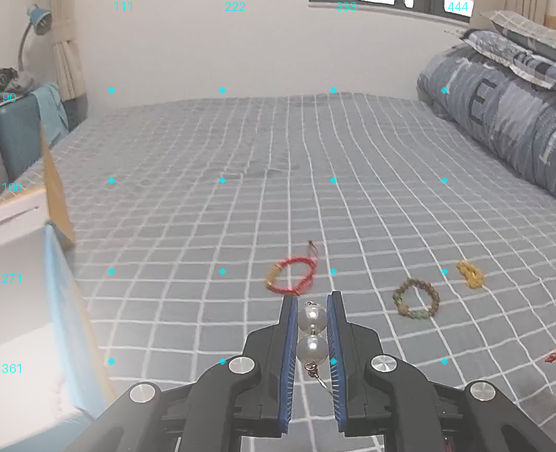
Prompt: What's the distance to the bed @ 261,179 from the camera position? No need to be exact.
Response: I'd say 682 mm.

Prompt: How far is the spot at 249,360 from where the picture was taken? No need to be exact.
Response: That's 77 mm.

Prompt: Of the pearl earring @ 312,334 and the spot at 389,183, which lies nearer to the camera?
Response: It's the pearl earring @ 312,334.

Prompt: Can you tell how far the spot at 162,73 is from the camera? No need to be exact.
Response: Close to 1139 mm.

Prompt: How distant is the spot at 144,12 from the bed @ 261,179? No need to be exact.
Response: Estimated: 965 mm.

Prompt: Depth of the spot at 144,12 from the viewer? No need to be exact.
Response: I'd estimate 994 mm.

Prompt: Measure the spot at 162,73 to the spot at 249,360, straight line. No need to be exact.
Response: The distance is about 1330 mm.

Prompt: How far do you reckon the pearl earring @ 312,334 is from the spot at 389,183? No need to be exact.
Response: ~601 mm

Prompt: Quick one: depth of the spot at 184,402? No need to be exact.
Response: Around 68 mm.

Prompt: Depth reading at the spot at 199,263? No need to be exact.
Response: It's about 423 mm away.

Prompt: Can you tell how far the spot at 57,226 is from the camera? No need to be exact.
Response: About 324 mm from the camera.

